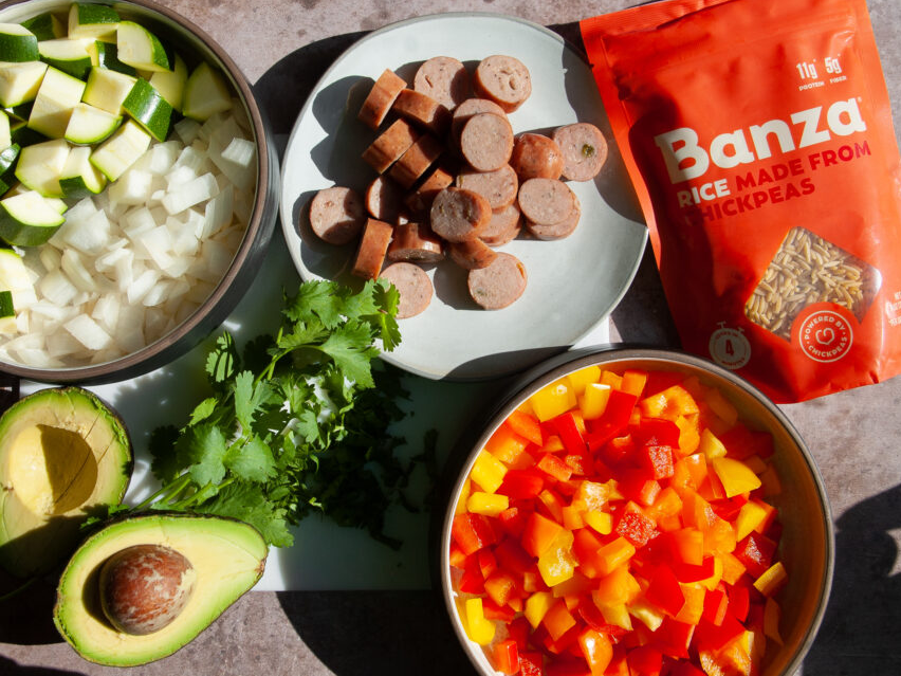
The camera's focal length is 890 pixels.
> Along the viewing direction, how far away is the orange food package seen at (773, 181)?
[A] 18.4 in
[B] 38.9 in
[A] 18.4 in
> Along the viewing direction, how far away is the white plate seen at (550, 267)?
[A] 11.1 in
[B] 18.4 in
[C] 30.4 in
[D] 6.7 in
[B] 18.4 in
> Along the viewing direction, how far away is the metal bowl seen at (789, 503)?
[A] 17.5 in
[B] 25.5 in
[A] 17.5 in
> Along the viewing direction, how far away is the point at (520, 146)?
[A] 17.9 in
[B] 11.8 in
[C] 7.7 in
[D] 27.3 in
[A] 17.9 in
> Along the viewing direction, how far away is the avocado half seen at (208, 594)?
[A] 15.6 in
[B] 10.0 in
[A] 15.6 in
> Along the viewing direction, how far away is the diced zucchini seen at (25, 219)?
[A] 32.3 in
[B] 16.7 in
[B] 16.7 in
